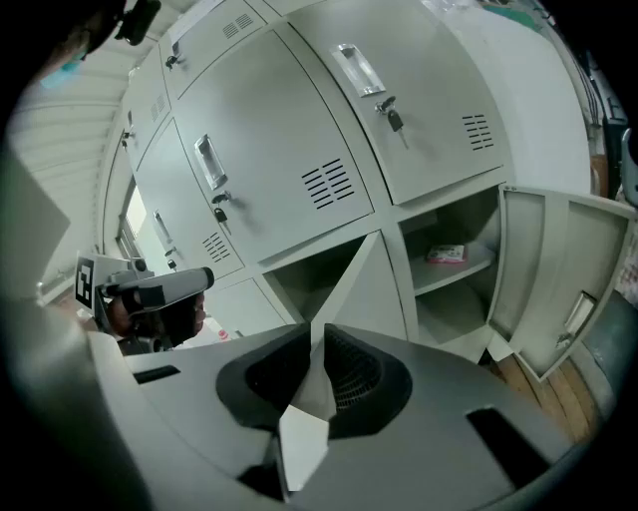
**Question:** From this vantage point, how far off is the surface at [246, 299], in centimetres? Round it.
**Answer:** Somewhere near 37 centimetres.

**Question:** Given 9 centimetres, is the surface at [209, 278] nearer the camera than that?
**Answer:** no

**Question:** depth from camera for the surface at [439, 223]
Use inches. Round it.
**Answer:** That's 21 inches.

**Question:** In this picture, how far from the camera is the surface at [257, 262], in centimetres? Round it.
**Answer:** I'd say 31 centimetres.

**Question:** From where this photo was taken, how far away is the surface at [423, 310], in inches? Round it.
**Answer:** I'd estimate 19 inches.

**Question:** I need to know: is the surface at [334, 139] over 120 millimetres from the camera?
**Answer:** yes

